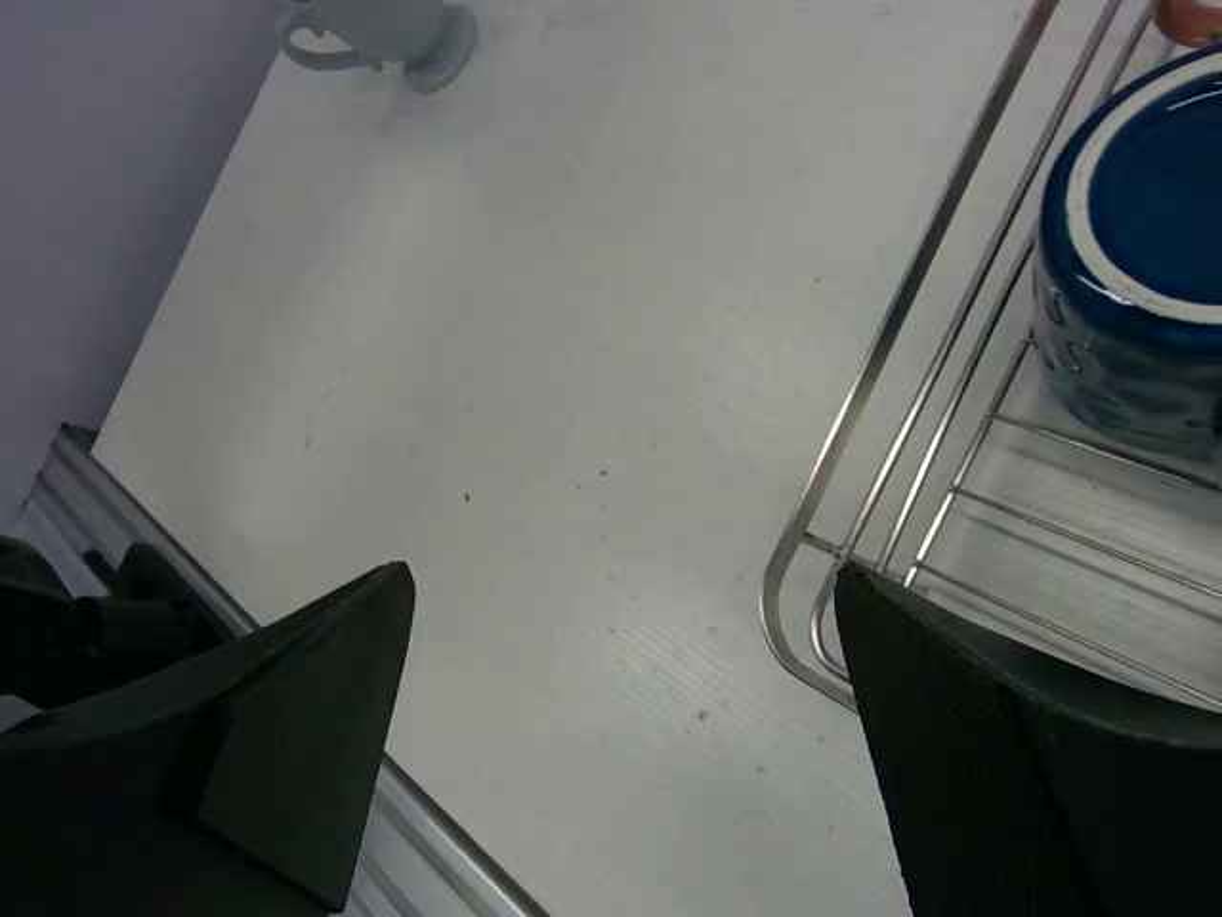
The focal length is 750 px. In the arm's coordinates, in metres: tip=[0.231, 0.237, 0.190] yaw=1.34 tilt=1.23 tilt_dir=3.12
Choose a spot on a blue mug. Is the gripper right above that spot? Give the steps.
Blue mug: pixel (1131, 218)
Going straight down, the gripper lands at: (851, 627)
Error right in the image: about 0.103 m
Error up in the image: about 0.083 m
Image right, in the arm's axes = (cos(yaw), sin(yaw)) = (cos(1.34), sin(1.34)) = (0.229, 0.973)
Image up, in the arm's axes = (-sin(yaw), cos(yaw)) = (-0.973, 0.229)
Move = error right * image right + error up * image up = 0.103 * (0.229, 0.973) + 0.083 * (-0.973, 0.229) = (-0.057, 0.119) m
New position = tip + move = (0.231, 0.237) + (-0.057, 0.119) = (0.174, 0.356) m
Distance to move = sqrt((-0.057)^2 + 0.119^2) = 0.132 m
Lined up (within 0.02 m)? 0.132 >= 0.02, so no
